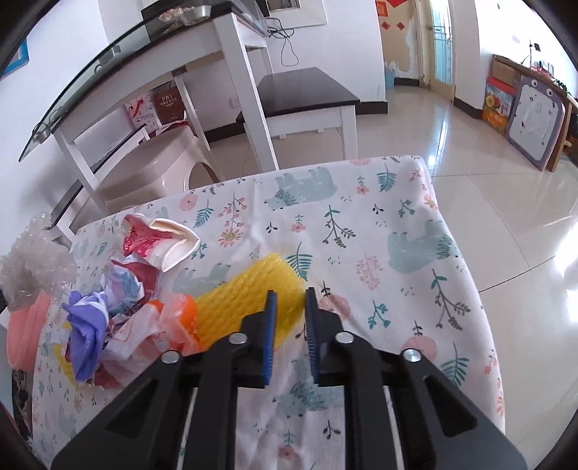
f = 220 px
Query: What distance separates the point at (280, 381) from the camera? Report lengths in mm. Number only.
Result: 110
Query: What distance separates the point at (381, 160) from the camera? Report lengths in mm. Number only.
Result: 198
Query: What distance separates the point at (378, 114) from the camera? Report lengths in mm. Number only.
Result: 1486
